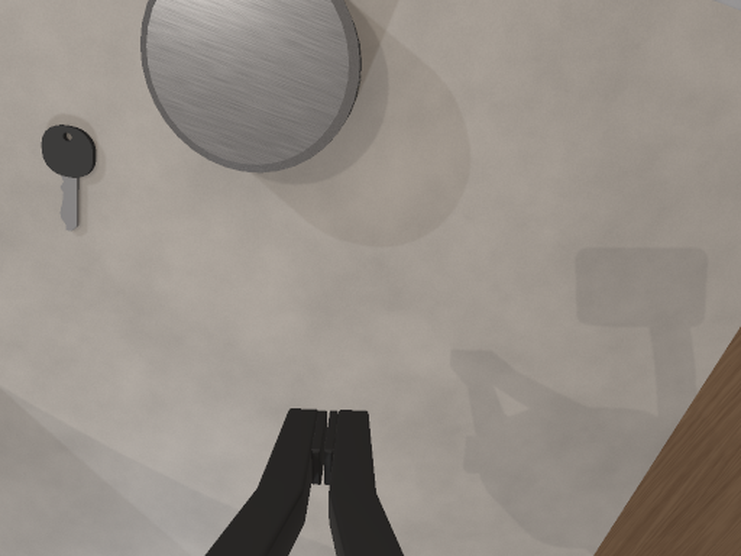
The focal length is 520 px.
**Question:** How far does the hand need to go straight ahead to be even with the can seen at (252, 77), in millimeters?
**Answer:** 110 millimeters.

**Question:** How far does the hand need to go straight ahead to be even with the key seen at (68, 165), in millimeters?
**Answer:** 141 millimeters.

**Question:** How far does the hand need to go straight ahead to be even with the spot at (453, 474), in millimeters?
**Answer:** 147 millimeters.

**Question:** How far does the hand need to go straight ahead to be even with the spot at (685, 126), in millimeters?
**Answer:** 145 millimeters.

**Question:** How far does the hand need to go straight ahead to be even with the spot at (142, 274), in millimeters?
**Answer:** 145 millimeters.

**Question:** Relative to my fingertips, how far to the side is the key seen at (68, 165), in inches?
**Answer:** 5 inches left to line up with the key seen at (68, 165).

